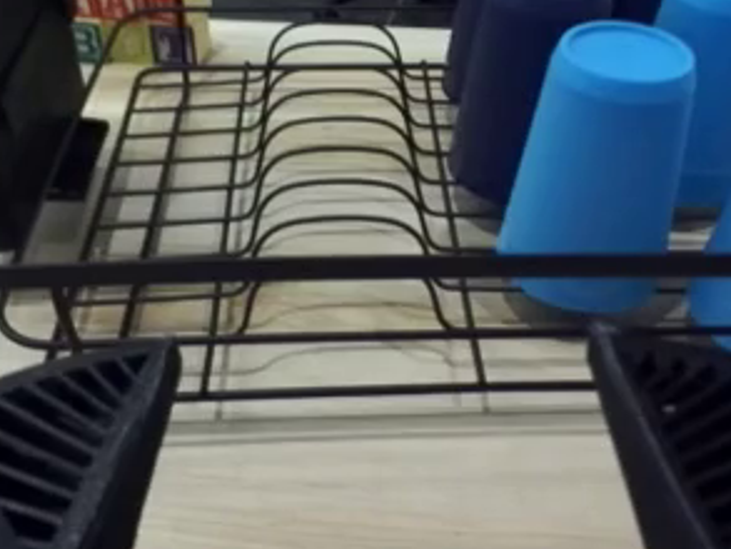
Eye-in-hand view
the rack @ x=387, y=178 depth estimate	0.498m
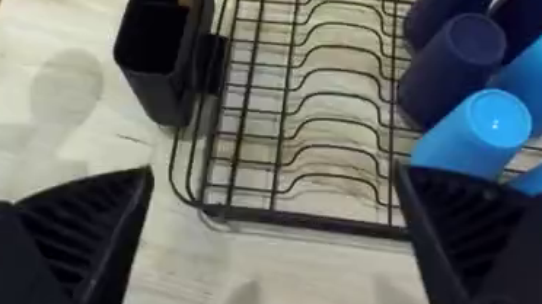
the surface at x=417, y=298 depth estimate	0.481m
